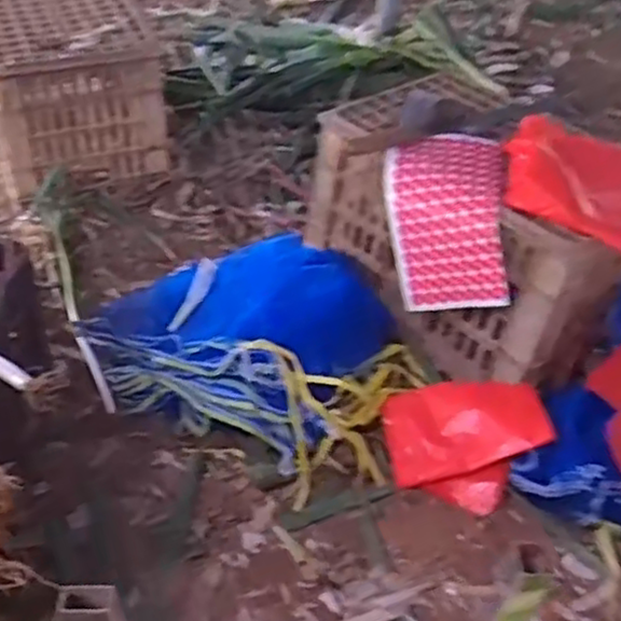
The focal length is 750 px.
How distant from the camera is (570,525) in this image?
1028 millimetres

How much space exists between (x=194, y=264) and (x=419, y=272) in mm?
398

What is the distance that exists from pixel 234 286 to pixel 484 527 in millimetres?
529

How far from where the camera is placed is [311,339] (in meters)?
1.126

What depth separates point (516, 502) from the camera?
105.7 cm

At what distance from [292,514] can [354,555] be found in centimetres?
10.3

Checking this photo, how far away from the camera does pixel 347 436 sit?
1048 millimetres

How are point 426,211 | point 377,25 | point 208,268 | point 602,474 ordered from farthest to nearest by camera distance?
point 377,25 > point 208,268 > point 426,211 > point 602,474

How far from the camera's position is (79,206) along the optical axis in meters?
1.493

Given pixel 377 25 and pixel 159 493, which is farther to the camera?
pixel 377 25

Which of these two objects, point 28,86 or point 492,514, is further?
point 28,86

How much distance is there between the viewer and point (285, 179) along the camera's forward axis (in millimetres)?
1600

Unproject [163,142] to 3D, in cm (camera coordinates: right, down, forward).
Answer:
(-30.8, -34.7, 155.3)

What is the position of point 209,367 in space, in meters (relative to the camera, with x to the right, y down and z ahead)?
(-0.150, 0.084, 1.089)

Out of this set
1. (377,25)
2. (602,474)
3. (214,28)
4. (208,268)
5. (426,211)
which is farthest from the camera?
(214,28)

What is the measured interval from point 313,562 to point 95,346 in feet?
1.658

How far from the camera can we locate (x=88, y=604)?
56.2 cm

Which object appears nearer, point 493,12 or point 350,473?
point 350,473

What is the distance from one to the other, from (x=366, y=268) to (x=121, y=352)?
436 mm

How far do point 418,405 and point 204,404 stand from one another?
1.010 ft

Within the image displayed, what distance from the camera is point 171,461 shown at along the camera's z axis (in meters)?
1.050

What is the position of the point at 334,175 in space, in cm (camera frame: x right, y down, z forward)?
(3.7, -22.3, 127.3)

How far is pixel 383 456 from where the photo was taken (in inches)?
42.39
